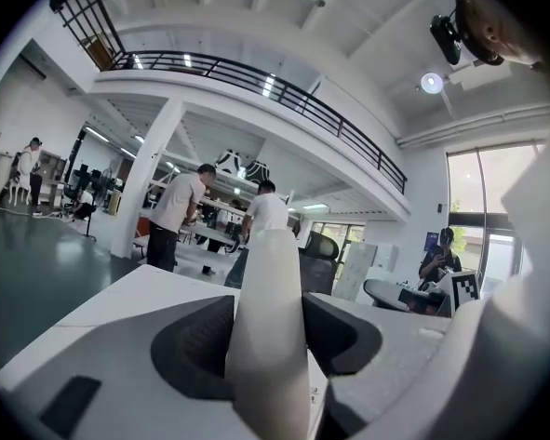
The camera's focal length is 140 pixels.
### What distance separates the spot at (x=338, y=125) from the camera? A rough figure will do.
239 centimeters

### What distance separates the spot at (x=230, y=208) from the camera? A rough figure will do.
174 centimeters

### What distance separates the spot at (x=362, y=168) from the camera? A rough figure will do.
224 centimeters

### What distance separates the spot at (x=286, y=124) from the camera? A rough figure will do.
183 centimeters

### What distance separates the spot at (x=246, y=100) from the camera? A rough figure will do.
159 centimeters

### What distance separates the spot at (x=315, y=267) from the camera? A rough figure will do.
92 centimeters

